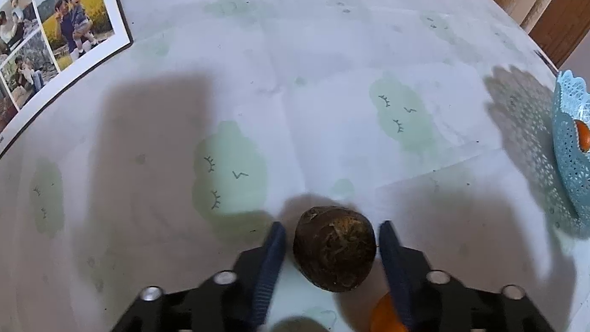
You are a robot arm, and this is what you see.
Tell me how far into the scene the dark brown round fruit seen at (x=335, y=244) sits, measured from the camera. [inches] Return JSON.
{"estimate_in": 4.2}
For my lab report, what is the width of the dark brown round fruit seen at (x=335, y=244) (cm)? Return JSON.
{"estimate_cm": 3.7}
